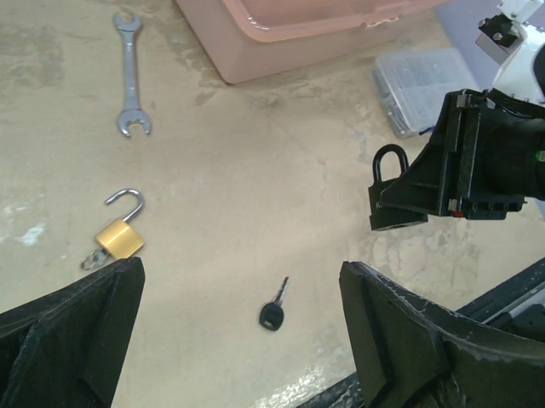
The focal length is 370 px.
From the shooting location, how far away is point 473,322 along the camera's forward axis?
3.42 inches

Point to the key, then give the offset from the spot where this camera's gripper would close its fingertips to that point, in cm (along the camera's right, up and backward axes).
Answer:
[272, 310], offset (1.2, -9.1, -24.9)

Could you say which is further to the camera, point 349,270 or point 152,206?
point 152,206

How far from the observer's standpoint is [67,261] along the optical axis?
0.334m

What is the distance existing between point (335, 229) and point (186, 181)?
19.7 cm

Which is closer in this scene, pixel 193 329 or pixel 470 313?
pixel 193 329

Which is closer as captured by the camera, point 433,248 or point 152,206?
point 152,206

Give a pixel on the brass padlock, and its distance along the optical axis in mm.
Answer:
(119, 238), 348 mm

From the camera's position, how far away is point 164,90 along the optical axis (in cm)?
43.7

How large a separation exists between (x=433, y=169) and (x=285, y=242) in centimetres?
18.8

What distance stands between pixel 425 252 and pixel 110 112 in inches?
17.78

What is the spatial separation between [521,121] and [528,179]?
4.6 centimetres

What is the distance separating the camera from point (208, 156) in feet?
1.418

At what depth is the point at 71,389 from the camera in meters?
0.090

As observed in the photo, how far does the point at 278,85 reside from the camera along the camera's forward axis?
0.516 meters

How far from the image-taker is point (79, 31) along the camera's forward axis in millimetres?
416

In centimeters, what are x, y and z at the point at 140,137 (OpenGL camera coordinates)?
(-14.8, 7.5, -40.4)

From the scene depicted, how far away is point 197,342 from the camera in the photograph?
35.9 cm

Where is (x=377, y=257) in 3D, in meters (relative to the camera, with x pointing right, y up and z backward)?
(0.139, -0.072, -0.488)
